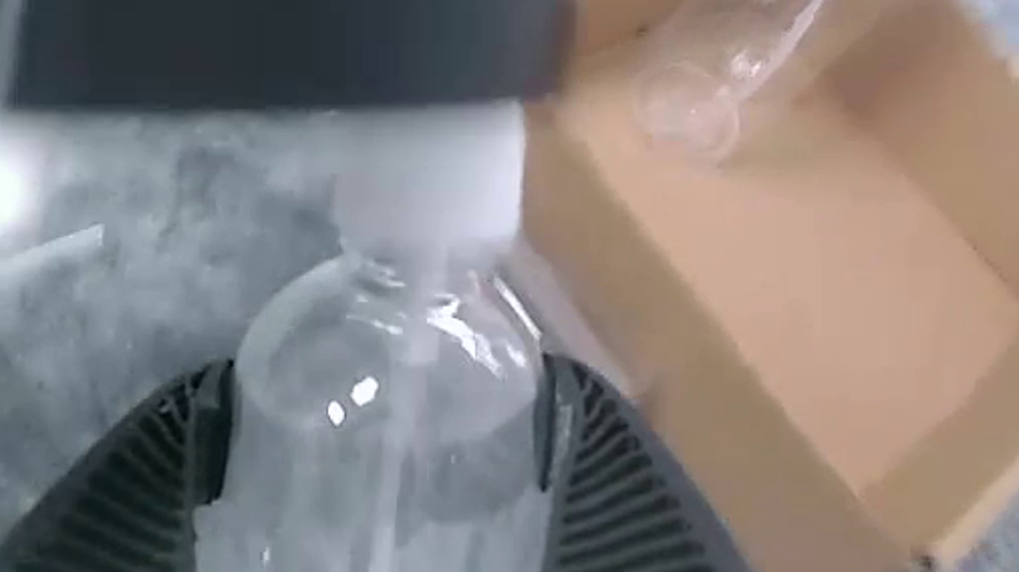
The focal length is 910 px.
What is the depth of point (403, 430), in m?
0.13
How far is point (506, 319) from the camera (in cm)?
12.9
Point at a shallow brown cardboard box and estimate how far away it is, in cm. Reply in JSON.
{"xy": [822, 305], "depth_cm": 26.2}
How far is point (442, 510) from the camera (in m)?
0.13
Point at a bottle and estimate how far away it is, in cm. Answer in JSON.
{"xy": [369, 538], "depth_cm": 12.9}
